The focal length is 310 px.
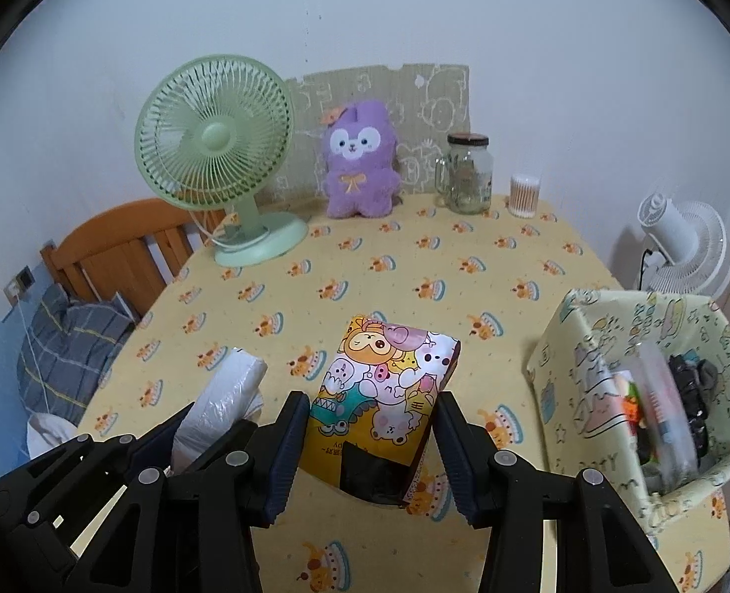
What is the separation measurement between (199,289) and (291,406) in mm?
397

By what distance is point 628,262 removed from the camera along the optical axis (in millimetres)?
628

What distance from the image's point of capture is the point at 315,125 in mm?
542

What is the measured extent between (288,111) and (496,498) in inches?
17.23

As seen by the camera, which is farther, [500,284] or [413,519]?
[500,284]

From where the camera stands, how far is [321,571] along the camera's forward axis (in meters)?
0.137

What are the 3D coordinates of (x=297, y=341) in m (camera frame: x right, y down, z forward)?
(-0.071, 0.046, 0.312)

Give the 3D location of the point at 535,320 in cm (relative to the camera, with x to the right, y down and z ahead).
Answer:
(18.2, 2.3, 29.2)

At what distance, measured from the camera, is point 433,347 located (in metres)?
0.120

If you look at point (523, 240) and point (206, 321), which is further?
point (523, 240)

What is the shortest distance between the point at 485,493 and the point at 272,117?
0.426 meters

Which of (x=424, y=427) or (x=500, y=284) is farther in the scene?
(x=500, y=284)

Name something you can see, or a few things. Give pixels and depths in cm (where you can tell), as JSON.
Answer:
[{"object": "colourful cartoon-print tissue pack", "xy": [388, 384], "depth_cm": 11.4}, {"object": "cartoon-print fabric bin", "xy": [587, 359], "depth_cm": 13.6}, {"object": "white fan", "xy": [682, 240]}]

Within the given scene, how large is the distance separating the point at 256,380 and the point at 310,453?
0.150 feet

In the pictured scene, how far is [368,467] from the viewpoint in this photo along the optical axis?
0.096 metres

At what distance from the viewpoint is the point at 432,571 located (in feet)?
0.425

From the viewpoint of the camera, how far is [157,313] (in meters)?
0.392

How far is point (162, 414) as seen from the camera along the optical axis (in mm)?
248
